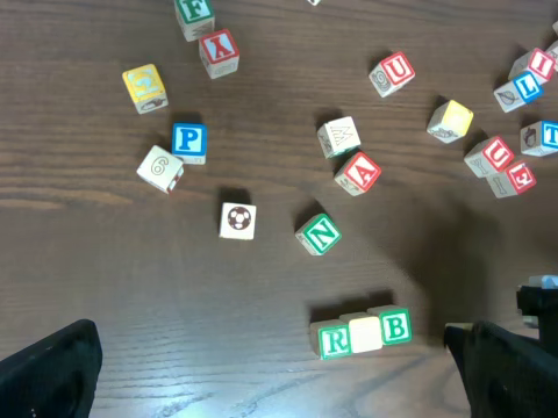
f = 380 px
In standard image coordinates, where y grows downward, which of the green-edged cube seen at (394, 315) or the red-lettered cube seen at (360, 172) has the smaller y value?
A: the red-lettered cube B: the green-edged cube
A
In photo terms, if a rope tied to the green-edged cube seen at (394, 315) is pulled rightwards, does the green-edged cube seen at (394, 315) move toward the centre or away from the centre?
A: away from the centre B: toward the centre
A
